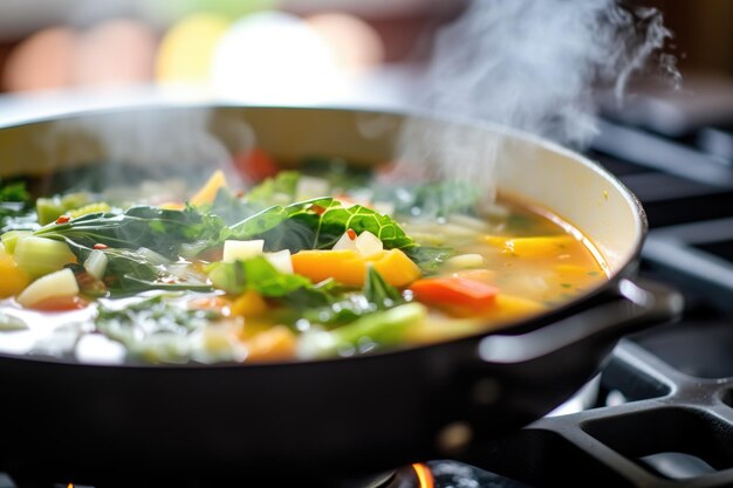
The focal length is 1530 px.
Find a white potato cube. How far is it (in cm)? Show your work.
Pixel: (49, 288)
Opposite edges: (16, 299), (75, 279)
Apparent span = √((75 − 16)² + (299 − 279)²) = 62 px
True span ≈ 2.2 cm
Depth = focal length × true span / apparent span = 1530 × 2.2 / 62 = 54.3 cm
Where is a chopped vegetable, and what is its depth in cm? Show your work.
Pixel: (364, 332)
Opposite edges: (299, 352), (426, 313)
Apparent span = √((426 − 299)² + (352 − 313)²) = 133 px
True span ≈ 4.4 cm
Depth = focal length × true span / apparent span = 1530 × 4.4 / 133 = 50.6 cm
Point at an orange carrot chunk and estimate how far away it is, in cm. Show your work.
Pixel: (454, 293)
Opposite edges: (410, 288), (495, 297)
Apparent span = √((495 − 410)² + (297 − 288)²) = 85 px
True span ≈ 3.1 cm
Depth = focal length × true span / apparent span = 1530 × 3.1 / 85 = 55.8 cm
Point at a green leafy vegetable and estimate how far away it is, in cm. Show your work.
Pixel: (139, 229)
Opposite edges: (36, 232), (226, 227)
Apparent span = √((226 − 36)² + (232 − 227)²) = 190 px
True span ≈ 7.4 cm
Depth = focal length × true span / apparent span = 1530 × 7.4 / 190 = 59.6 cm
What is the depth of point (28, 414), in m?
0.46
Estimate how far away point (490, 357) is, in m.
0.47
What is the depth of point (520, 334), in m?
0.47
